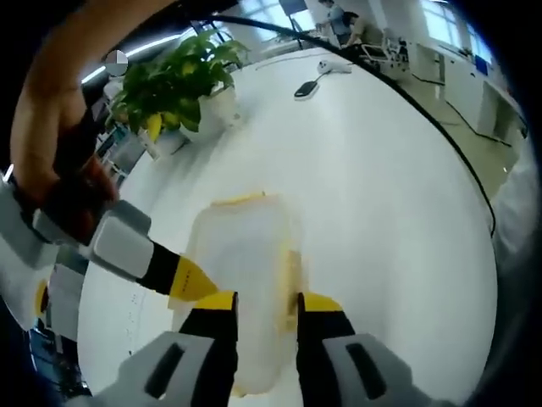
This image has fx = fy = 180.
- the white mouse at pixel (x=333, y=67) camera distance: 0.455 meters.
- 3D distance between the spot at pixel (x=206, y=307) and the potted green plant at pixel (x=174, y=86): 0.402 meters.
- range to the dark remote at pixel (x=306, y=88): 0.419 meters.
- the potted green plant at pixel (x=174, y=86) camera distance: 0.271 meters.
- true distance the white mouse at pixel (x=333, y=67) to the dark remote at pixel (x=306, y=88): 0.203 meters.
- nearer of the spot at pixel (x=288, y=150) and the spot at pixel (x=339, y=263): The spot at pixel (x=339, y=263).
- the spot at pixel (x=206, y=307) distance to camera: 0.081 meters.
